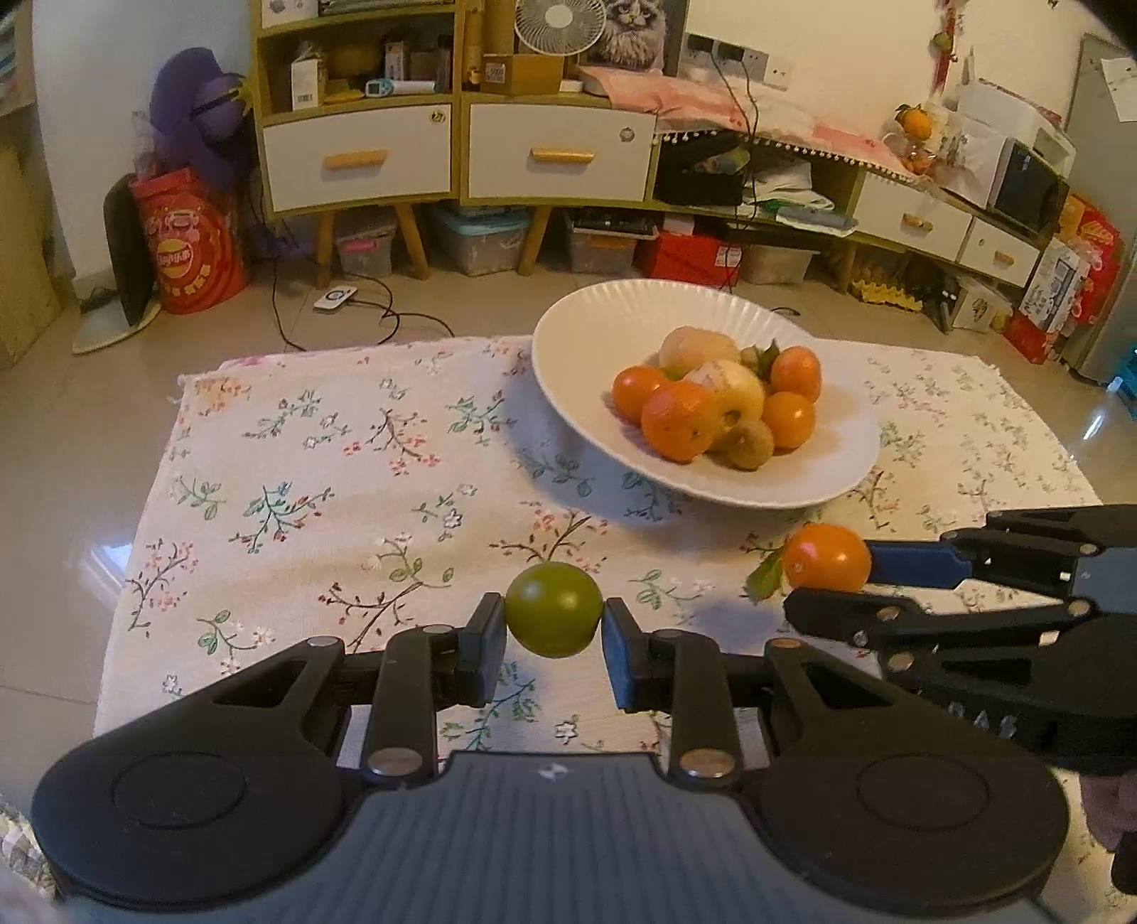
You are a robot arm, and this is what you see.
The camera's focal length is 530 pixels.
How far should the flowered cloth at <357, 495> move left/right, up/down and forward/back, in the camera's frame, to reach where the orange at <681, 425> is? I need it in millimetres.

156 right, 33 up, 9 back

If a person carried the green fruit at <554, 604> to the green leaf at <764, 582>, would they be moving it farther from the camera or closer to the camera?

farther

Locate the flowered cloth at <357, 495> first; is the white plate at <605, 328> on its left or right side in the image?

right

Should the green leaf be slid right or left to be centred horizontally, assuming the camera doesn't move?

left

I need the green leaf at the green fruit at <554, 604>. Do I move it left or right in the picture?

left

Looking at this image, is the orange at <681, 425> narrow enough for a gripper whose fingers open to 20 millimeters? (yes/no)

No

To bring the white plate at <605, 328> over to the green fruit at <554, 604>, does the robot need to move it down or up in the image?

down

